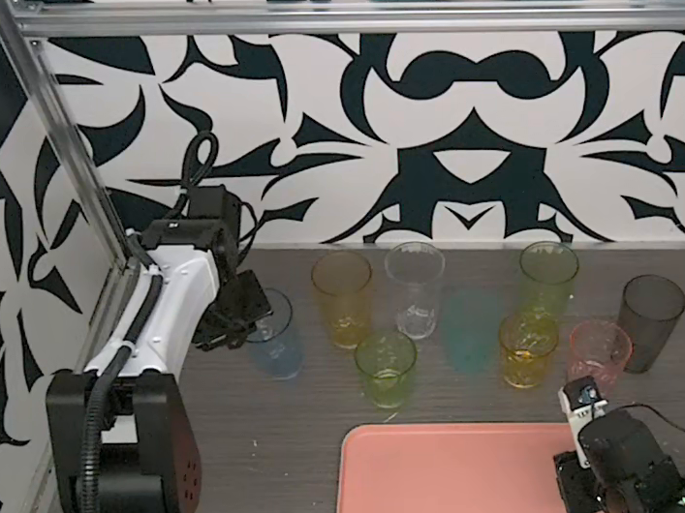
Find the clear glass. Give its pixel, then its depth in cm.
(414, 270), 103.8 cm
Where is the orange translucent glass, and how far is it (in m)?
(343, 276), 1.016 m
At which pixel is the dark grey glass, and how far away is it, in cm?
(651, 305), 99.3 cm
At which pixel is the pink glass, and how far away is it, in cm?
(597, 349), 104.7 cm
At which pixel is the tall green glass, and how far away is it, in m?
(547, 266), 1.046 m
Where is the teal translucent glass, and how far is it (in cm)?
(471, 333), 101.5 cm
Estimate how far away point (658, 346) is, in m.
1.039
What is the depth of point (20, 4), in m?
0.940
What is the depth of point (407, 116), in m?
1.098
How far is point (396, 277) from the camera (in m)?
1.027
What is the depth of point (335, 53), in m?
1.018
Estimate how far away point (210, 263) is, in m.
0.710
